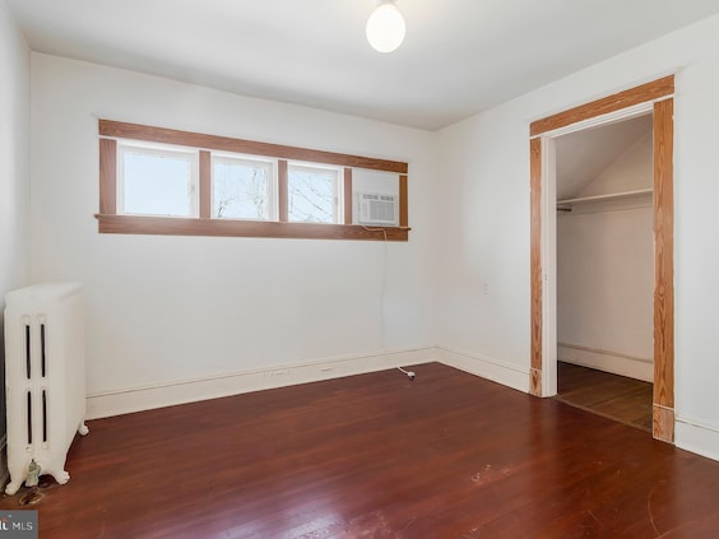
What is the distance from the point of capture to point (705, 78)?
88.8 inches

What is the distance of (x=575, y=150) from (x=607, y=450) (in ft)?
8.71

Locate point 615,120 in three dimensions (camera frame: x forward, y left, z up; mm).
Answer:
(2727, -1815, 1060)

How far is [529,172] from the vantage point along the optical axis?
3.29 meters

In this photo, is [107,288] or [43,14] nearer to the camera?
[43,14]

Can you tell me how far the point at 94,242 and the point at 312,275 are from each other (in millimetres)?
1721

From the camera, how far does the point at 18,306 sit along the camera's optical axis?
1.85 meters

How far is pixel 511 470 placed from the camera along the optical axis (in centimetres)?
207

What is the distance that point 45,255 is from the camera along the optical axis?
2.64 meters

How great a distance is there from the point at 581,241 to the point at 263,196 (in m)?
3.43

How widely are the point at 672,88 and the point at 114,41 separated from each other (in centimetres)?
354

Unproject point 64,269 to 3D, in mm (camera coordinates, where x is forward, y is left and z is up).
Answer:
(2692, 2080, 0)

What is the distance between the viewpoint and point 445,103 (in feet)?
11.5

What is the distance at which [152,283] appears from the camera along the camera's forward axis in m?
2.95

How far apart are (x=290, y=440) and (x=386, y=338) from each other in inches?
70.5

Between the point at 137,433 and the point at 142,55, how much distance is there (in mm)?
2563

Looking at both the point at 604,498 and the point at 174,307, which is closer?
the point at 604,498

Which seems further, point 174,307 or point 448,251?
point 448,251

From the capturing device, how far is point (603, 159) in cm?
383

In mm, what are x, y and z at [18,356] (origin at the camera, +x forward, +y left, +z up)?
(1853, 1654, -420)

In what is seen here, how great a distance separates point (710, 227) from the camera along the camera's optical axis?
224cm

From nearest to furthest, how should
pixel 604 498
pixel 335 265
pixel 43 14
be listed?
pixel 604 498, pixel 43 14, pixel 335 265

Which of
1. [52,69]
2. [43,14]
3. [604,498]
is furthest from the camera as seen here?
[52,69]
